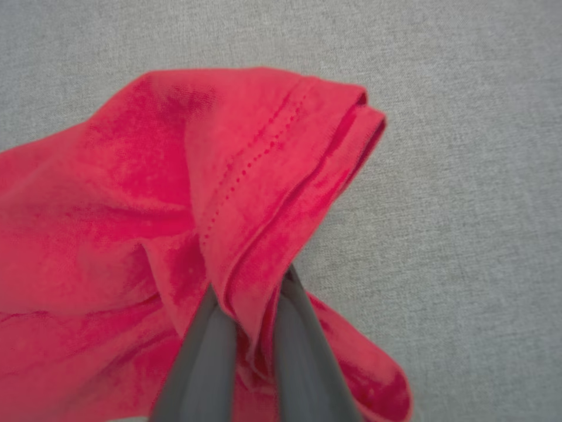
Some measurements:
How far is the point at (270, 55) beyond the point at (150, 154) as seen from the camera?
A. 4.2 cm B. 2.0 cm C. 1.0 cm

A

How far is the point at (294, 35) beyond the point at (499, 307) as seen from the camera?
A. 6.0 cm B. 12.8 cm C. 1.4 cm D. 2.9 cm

D

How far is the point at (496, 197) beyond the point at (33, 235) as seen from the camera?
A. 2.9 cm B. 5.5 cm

A

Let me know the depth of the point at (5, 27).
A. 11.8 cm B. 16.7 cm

B

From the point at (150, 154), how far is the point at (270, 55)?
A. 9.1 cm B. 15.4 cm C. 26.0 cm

A

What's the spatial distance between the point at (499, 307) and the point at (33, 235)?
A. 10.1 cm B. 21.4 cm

B

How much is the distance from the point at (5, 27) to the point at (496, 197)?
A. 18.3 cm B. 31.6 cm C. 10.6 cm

B

